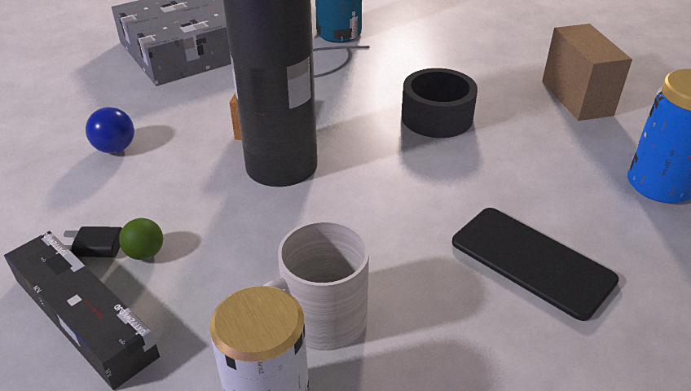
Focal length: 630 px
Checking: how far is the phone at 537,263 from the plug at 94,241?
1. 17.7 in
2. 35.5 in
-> 1. 17.7 in
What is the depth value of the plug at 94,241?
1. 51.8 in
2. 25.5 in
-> 2. 25.5 in
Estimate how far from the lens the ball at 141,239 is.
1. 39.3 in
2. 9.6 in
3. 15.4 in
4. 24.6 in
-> 4. 24.6 in
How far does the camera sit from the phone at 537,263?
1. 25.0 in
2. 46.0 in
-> 1. 25.0 in
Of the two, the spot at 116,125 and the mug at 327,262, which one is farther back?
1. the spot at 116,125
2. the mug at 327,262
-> 1. the spot at 116,125
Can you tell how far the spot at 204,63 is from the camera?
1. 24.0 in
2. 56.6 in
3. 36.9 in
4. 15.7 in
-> 3. 36.9 in
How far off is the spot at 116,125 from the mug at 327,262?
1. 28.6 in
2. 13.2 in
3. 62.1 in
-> 2. 13.2 in
